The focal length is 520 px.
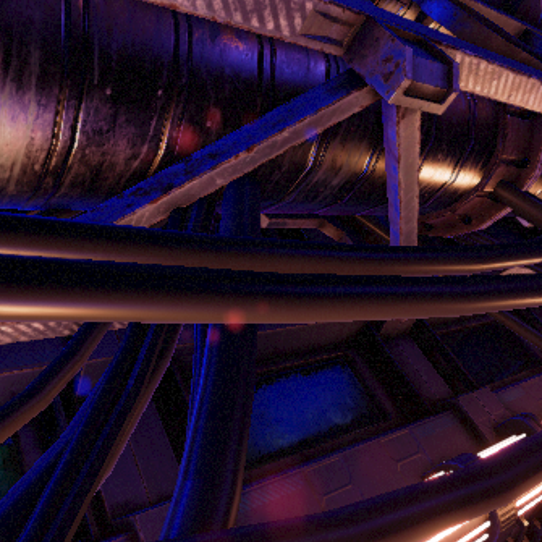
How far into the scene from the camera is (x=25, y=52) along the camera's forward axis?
5.80 ft

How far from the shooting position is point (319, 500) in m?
5.56

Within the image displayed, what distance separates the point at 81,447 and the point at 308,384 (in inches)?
257

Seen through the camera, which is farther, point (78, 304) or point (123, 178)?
point (123, 178)

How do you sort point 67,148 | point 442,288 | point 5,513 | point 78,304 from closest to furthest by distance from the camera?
point 78,304 < point 5,513 < point 442,288 < point 67,148

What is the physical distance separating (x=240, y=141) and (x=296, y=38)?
46cm

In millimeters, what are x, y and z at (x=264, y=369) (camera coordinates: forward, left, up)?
(7143, 131, -1319)

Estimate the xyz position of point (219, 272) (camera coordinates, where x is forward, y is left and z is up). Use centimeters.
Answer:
(120, 13, 0)

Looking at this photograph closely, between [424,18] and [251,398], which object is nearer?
[251,398]

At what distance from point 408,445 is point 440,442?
1.97 feet

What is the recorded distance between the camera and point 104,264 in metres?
1.04

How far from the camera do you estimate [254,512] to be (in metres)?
5.09

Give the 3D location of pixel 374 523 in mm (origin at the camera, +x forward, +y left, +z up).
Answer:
(1360, -246, -621)

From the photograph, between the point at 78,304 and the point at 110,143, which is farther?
the point at 110,143

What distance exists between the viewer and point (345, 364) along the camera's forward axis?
27.3ft

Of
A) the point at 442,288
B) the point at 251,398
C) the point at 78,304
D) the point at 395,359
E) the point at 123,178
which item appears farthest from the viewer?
the point at 395,359

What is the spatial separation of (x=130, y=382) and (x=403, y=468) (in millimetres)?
5743

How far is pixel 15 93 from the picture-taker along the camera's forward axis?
180 cm

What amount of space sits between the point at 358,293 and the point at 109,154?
1.33 meters

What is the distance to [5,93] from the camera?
1.78 metres

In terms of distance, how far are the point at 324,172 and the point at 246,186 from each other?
61 cm

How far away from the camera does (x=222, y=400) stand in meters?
1.72

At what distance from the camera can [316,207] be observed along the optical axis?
3.56m
